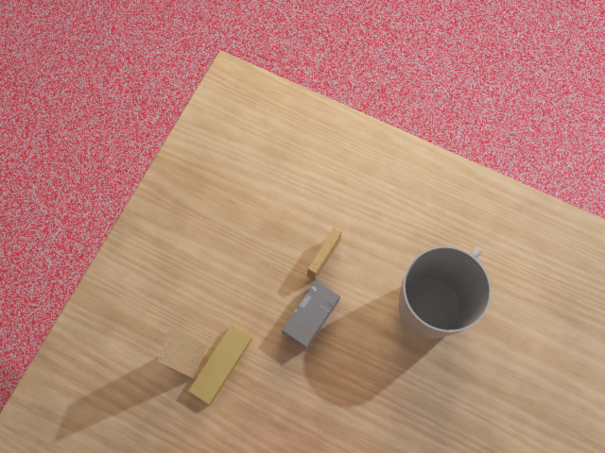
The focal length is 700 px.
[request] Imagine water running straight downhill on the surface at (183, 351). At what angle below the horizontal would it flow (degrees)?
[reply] 79
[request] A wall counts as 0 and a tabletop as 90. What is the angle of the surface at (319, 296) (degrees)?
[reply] 90
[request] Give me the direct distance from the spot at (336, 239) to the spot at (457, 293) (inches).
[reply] 7
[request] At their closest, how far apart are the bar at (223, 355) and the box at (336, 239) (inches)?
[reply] 4
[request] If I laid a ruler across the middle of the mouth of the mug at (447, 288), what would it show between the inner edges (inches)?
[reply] 4
